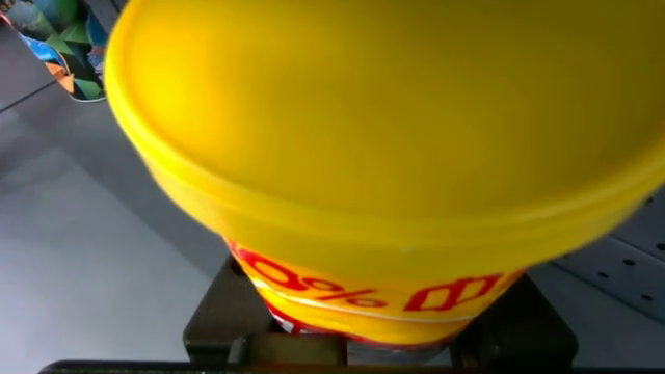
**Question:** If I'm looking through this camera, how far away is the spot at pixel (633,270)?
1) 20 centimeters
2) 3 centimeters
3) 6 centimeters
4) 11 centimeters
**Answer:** 1

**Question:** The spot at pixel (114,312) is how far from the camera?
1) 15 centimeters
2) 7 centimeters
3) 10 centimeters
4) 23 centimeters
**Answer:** 4

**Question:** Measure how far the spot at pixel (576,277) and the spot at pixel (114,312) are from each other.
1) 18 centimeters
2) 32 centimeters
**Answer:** 2

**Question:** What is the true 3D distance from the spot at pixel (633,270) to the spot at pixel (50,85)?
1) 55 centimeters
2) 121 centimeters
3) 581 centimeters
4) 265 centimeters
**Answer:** 1

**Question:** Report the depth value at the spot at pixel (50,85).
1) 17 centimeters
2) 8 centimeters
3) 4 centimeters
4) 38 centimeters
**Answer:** 4

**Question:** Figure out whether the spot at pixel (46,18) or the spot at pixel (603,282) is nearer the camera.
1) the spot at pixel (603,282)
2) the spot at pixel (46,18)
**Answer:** 1

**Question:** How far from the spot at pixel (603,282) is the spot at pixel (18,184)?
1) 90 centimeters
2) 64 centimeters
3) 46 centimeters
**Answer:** 3

